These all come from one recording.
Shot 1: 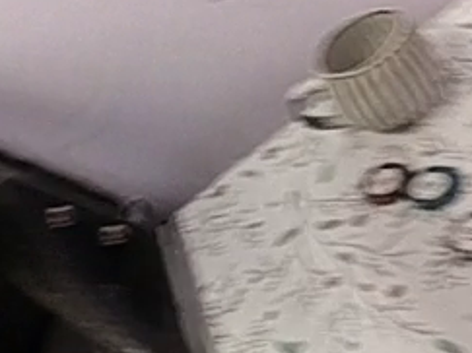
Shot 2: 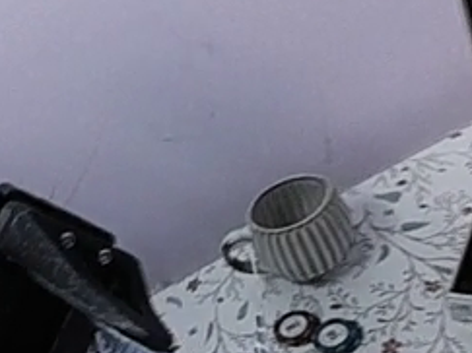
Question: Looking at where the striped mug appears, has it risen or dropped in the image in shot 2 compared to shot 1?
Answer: Dropped

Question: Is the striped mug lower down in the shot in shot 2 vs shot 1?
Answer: Yes

